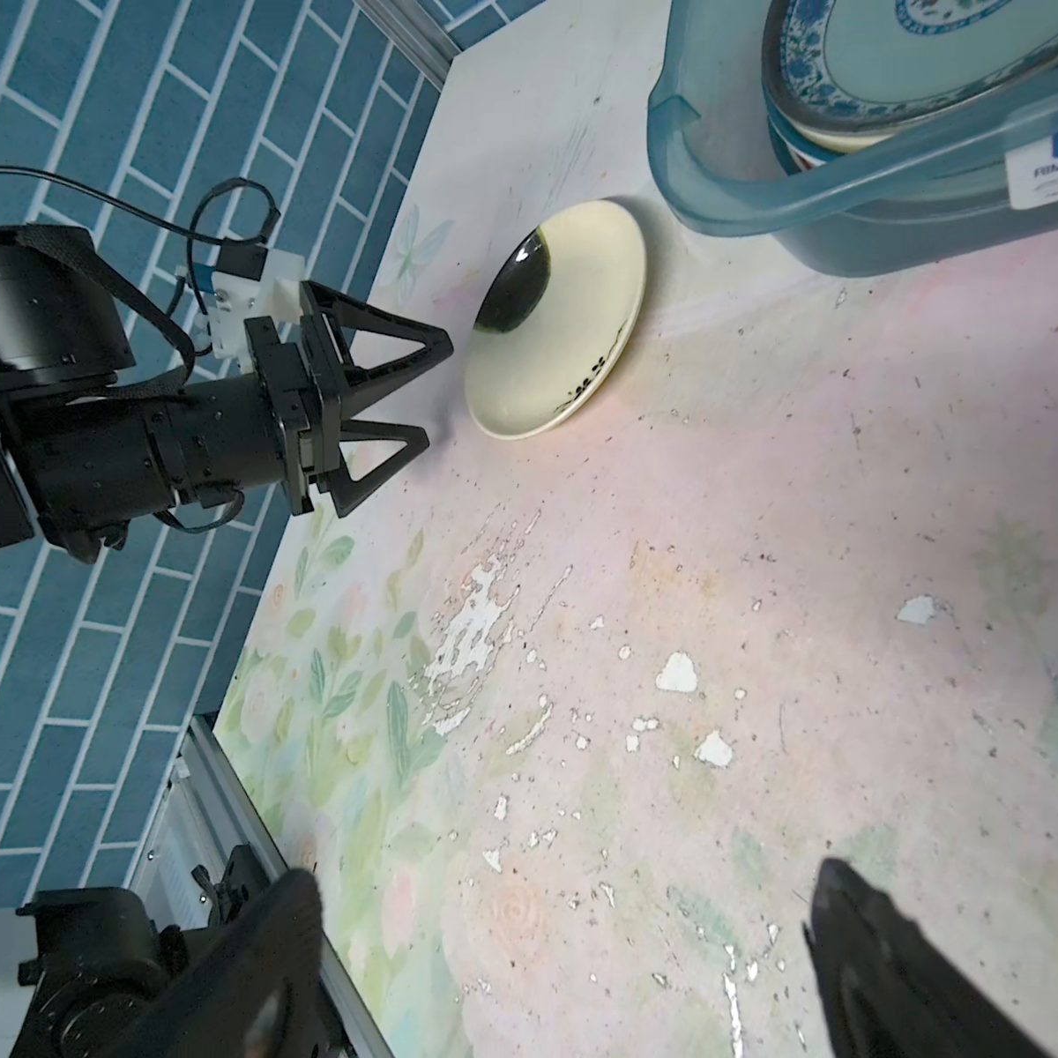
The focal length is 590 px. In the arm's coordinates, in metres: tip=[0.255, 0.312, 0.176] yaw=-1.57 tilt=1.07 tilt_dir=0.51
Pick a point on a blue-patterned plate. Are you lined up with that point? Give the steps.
Blue-patterned plate: pixel (867, 63)
Where the gripper would land if lowered vertically: (866, 854)
Gap right in the picture ~ 0.068 m
Gap up in the picture ~ 0.260 m
Picture right, in the arm's axes = (cos(yaw), sin(yaw)) = (cos(-1.57), sin(-1.57)) = (0.001, -1.000)
Picture up, in the arm's axes = (-sin(yaw), cos(yaw)) = (1.000, 0.001)
Move = gap right * picture right + gap up * picture up = 0.068 * (0.001, -1.000) + 0.260 * (1.000, 0.001) = (0.260, -0.068) m
Goal = tip + move = (0.255, 0.312) + (0.260, -0.068) = (0.515, 0.244) m
Distance to move = sqrt(0.260**2 + (-0.068)**2) = 0.269 m
Lined up (within 0.02 m)? 0.269 >= 0.02, so no
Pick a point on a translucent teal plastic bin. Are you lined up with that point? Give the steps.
Translucent teal plastic bin: pixel (854, 196)
Where the gripper would land if lowered vertically: (866, 854)
Gap right in the picture ~ 0.055 m, ignoring height (the point only appears left of the landing spot because of the viewpoint)
Gap up in the picture ~ 0.180 m
Picture right, in the arm's axes = (cos(yaw), sin(yaw)) = (cos(-1.57), sin(-1.57)) = (0.001, -1.000)
Picture up, in the arm's axes = (-sin(yaw), cos(yaw)) = (1.000, 0.001)
Move = gap right * picture right + gap up * picture up = 0.055 * (0.001, -1.000) + 0.180 * (1.000, 0.001) = (0.180, -0.055) m
Goal = tip + move = (0.255, 0.312) + (0.180, -0.055) = (0.435, 0.257) m
Distance to move = sqrt(0.180**2 + (-0.055)**2) = 0.188 m
Lined up (within 0.02 m)? 0.188 >= 0.02, so no
